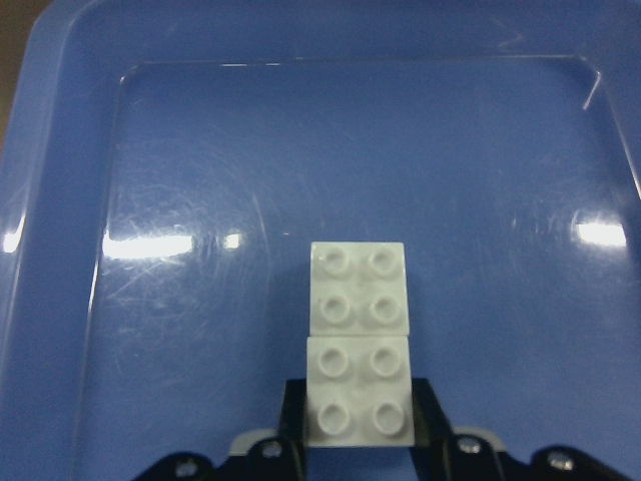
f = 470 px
The bar at (x=359, y=336) lies at roughly 5.8 in from the camera.
The camera sees point (x=330, y=368) at a depth of 5.6 in.
In camera coordinates, point (x=550, y=455) has a depth of 4.2 in.
The camera is separated from point (x=463, y=218) by 7.3 in.
Point (x=108, y=412) has a depth from the camera of 6.2 in.
The 3D distance between the bar at (x=359, y=336) and point (x=484, y=252) comes to 2.6 in.
Looking through the camera, point (x=509, y=70) is about 8.4 in away.
